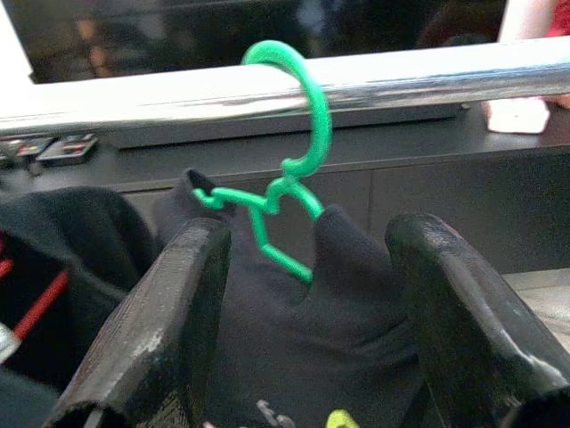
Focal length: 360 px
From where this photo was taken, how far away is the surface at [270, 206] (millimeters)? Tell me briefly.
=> 128 mm, roughly.
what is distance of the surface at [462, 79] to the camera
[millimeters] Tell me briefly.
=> Close to 118 mm.
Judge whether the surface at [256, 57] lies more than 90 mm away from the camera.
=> yes
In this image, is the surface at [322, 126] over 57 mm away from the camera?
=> yes
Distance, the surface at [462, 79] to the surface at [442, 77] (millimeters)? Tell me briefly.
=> Roughly 7 mm in a straight line.
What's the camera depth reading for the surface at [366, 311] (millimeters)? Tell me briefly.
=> The camera is 128 mm from the surface at [366, 311].
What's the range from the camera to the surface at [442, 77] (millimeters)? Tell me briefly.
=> The surface at [442, 77] sits about 117 mm away.
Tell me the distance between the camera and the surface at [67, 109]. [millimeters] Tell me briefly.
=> 121 mm or so.
